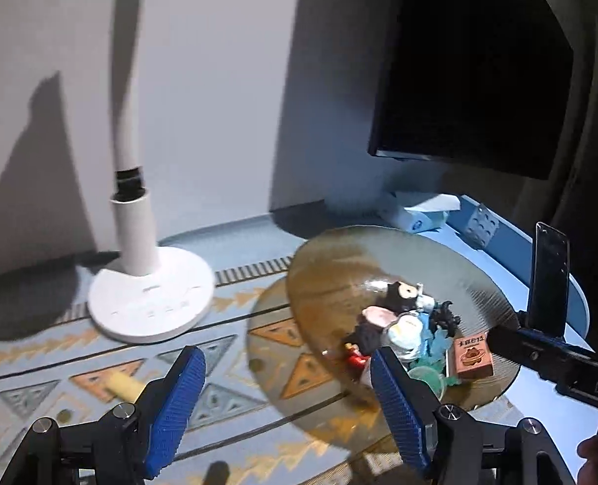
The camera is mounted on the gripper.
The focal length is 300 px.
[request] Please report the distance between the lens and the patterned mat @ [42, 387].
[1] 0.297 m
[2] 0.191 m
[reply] [2] 0.191 m
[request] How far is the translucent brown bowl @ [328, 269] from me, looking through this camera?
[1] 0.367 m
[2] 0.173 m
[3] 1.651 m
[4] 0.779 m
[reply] [1] 0.367 m
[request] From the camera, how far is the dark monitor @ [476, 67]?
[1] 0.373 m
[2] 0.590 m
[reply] [1] 0.373 m
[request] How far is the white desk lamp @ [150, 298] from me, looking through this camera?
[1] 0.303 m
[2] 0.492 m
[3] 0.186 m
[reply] [1] 0.303 m
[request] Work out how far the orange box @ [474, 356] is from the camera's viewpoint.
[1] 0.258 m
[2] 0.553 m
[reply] [1] 0.258 m
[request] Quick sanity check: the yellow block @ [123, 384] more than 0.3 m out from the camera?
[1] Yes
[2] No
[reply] [2] No
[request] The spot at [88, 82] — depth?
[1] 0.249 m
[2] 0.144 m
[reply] [1] 0.249 m
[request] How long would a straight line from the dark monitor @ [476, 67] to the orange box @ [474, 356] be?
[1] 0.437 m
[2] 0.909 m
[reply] [1] 0.437 m
